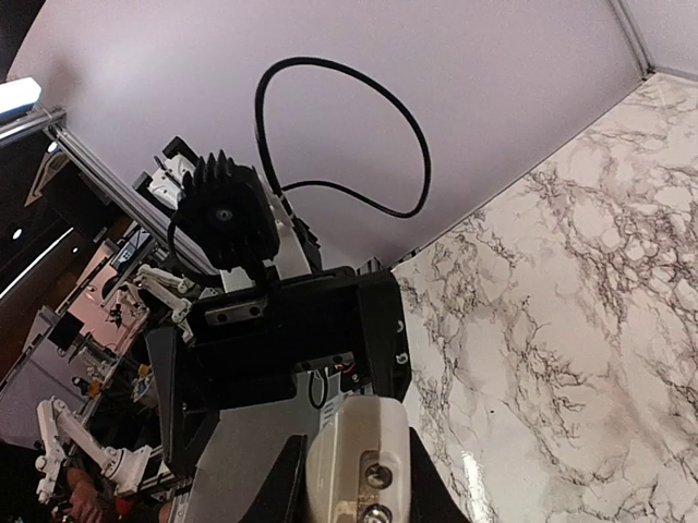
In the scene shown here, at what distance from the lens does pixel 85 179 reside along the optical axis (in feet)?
2.614

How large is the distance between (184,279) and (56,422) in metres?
0.689

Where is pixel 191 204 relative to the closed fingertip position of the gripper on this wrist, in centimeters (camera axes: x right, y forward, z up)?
(-6.6, 5.7, 7.4)

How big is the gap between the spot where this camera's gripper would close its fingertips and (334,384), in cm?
50.5

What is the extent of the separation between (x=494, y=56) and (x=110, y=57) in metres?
0.723

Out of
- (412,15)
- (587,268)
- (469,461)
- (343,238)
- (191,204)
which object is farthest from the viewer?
(343,238)

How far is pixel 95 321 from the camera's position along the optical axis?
10.541ft

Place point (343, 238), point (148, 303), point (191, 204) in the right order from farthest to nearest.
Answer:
point (148, 303)
point (343, 238)
point (191, 204)

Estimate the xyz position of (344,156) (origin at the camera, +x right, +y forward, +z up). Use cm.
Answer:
(0.7, 66.6, 18.6)

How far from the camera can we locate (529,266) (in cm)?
45.5

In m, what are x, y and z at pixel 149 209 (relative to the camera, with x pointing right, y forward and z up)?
(-0.412, 0.738, 0.106)

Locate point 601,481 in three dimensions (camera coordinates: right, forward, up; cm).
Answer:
(21.7, 22.1, -18.4)

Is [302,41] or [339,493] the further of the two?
[302,41]

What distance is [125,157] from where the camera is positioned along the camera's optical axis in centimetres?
67.5

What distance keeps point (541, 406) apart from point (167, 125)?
0.743 metres

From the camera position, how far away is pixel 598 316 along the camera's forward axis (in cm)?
33.0

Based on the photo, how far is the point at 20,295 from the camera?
3.254 meters

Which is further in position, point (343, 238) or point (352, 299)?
point (343, 238)

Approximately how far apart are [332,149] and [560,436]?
1.861ft

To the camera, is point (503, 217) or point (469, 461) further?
point (503, 217)

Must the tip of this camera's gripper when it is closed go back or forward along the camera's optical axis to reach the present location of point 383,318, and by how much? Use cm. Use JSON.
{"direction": "forward", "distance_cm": 7.9}

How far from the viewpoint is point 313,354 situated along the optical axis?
0.215 meters

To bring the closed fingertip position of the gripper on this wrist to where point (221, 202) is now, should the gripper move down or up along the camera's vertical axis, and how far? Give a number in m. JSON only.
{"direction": "up", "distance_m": 0.075}

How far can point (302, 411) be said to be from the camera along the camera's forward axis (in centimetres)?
58.9

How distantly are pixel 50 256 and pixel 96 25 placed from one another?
4.483m

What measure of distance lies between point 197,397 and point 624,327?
1.245 ft

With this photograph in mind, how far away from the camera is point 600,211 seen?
41.4cm
